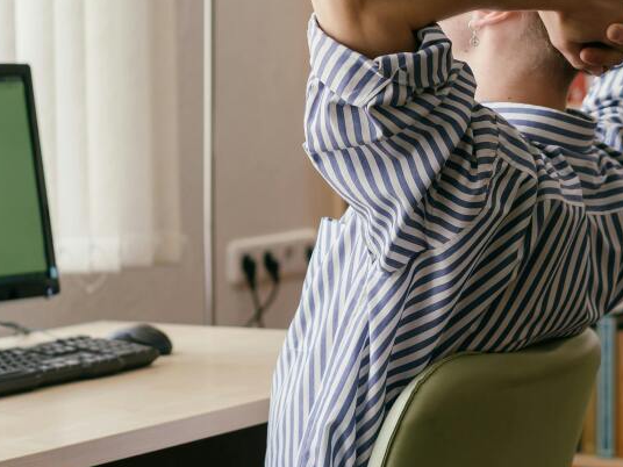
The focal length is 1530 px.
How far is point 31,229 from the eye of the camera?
1885 mm

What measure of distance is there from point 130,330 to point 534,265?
72 cm

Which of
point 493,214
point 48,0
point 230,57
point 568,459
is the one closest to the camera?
point 493,214

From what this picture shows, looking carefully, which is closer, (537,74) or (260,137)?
(537,74)

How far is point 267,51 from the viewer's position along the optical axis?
2.99 meters

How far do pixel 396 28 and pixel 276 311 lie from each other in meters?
1.91

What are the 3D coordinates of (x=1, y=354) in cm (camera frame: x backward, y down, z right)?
(-174, 14, -35)

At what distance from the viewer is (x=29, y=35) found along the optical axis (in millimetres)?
2270

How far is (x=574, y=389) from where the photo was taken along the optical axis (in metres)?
1.38

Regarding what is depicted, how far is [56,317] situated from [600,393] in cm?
110

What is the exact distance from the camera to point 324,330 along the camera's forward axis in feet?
4.51

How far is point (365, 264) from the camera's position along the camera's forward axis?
1.33 meters

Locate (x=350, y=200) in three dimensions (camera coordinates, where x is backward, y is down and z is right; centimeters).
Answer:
(-121, -3, 3)

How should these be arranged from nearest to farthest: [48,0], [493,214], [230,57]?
[493,214], [48,0], [230,57]

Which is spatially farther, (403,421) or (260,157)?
(260,157)

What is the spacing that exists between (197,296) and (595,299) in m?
1.43

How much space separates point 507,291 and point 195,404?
41cm

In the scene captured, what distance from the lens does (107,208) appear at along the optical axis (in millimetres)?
2395

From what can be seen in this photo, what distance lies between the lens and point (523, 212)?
1274mm

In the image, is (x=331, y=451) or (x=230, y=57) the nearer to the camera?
(x=331, y=451)

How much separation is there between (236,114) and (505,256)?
1664 millimetres

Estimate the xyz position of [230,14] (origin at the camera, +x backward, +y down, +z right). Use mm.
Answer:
(-2862, -413, -152)

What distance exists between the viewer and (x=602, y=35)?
4.21 feet
